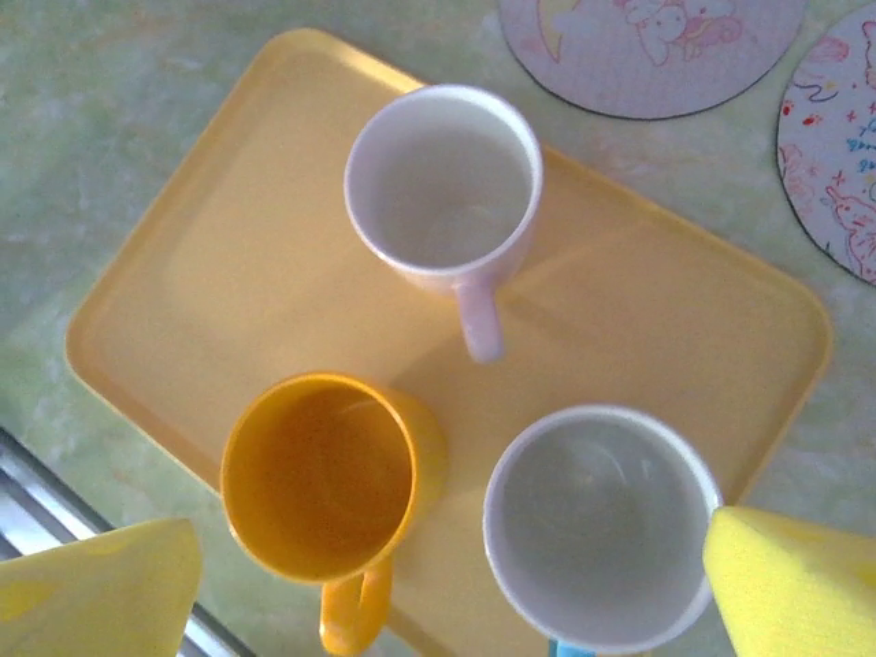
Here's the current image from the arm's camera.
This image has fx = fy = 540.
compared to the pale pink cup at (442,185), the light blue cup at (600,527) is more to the right in this shot.
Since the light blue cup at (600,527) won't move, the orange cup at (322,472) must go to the right in the image to meet it.
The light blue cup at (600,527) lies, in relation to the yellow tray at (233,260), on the right side of it in the image.
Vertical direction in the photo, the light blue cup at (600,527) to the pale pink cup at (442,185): up.
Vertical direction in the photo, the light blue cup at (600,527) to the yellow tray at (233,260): up.
